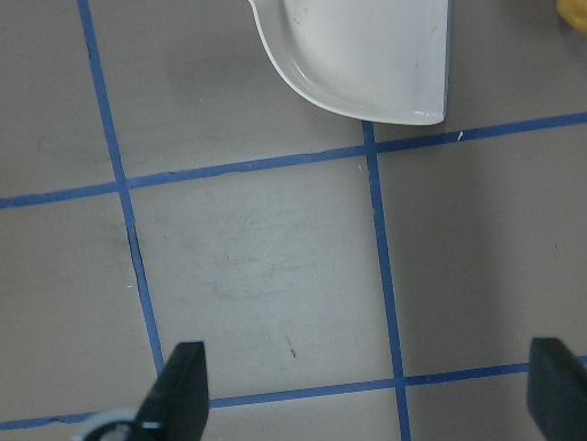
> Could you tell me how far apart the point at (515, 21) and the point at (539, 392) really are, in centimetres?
Approximately 41.2 cm.
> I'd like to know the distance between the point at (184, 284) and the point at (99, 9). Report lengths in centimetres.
Approximately 26.5 cm.
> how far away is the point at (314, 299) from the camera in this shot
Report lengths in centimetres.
Approximately 52.7 cm.
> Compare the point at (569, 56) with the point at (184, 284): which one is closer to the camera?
The point at (569, 56).
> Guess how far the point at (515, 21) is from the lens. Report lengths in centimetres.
Approximately 45.7 cm.
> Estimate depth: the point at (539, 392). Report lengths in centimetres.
Approximately 13.3 cm.
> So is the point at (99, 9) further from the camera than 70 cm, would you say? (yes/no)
No.
